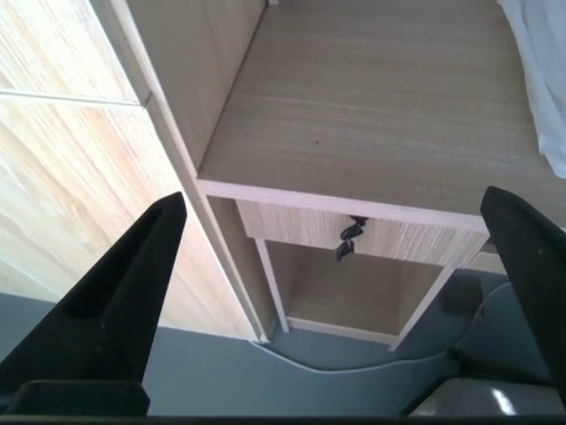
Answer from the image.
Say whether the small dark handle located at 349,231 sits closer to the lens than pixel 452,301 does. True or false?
True.

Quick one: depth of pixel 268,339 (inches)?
Approximately 38.6 inches.

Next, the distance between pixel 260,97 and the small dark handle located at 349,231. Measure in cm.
Approximately 19.7 centimeters.

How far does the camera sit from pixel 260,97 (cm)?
Approximately 46.7 centimeters.

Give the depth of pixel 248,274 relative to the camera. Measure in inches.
Approximately 26.4 inches.

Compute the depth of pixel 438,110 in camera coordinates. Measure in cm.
Approximately 44.0 centimeters.

